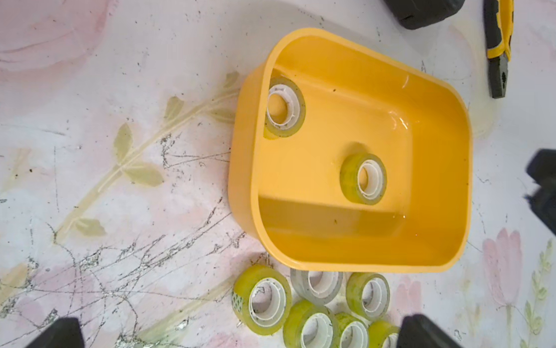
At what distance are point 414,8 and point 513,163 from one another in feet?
0.95

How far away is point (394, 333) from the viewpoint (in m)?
0.36

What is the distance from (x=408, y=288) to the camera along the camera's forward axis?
15.62 inches

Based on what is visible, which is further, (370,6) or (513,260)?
(513,260)

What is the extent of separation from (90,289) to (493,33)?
550mm

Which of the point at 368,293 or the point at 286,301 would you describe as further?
the point at 368,293

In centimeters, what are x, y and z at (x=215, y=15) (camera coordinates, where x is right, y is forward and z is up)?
(-5.3, 26.8, 12.4)

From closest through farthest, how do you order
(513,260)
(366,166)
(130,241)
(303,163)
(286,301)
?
(130,241) → (286,301) → (303,163) → (366,166) → (513,260)

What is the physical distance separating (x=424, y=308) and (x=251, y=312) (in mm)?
232

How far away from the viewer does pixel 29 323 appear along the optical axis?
20.3 centimetres

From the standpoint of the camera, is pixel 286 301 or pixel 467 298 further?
pixel 467 298

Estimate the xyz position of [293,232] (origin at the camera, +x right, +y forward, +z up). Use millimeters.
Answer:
(12, 311, -47)

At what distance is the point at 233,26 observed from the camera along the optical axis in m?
0.28

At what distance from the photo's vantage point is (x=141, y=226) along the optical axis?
0.783 feet

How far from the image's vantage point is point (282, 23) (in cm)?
30.5

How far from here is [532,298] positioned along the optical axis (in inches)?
21.34

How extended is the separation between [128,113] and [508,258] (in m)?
0.52

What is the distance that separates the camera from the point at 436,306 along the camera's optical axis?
0.42 metres

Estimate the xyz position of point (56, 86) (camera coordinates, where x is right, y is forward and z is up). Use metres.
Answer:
(-0.149, 0.207, 0.055)

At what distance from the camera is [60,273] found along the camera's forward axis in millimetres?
212

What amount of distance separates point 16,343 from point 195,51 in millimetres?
220

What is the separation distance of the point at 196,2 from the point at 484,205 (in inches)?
17.00

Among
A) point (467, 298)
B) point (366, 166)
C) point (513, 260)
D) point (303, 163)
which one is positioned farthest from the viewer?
point (513, 260)
